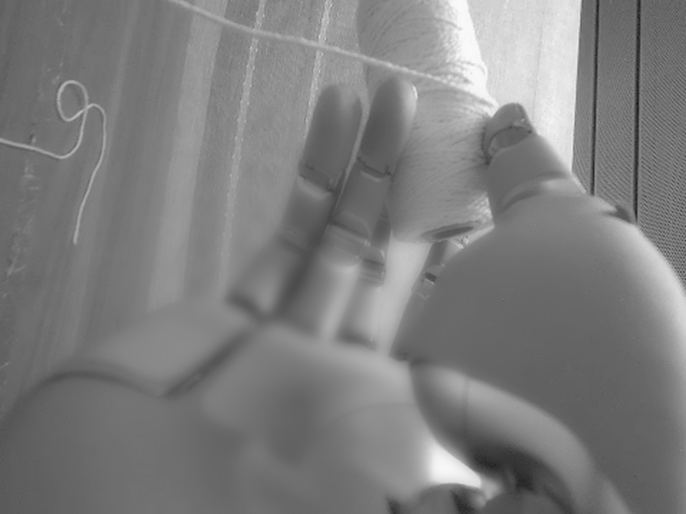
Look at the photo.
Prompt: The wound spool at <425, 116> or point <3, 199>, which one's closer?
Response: wound spool at <425, 116>

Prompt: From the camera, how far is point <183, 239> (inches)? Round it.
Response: 21

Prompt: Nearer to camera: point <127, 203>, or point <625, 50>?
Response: point <127, 203>

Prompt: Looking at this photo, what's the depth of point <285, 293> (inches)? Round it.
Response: 4

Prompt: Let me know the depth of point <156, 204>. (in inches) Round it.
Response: 20

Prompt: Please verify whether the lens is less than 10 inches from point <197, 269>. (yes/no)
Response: No

